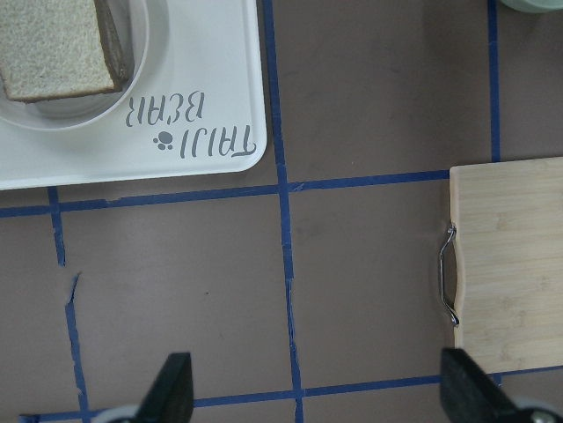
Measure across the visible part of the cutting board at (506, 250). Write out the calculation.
Real span ~ 23.6 cm
Opposite edges: (506, 162), (506, 370)
Apparent span = 370 - 162 = 208 px
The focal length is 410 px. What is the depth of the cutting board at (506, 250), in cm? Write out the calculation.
Depth = focal length * real span / apparent span = 410 * 23.6 / 208 = 46.5 cm
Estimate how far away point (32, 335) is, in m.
0.450
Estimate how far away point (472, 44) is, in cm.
43.4
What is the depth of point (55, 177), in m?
0.430
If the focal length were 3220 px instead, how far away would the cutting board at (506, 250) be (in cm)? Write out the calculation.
Depth = focal length * real span / apparent span = 3220 * 23.6 / 208 = 365.3 cm
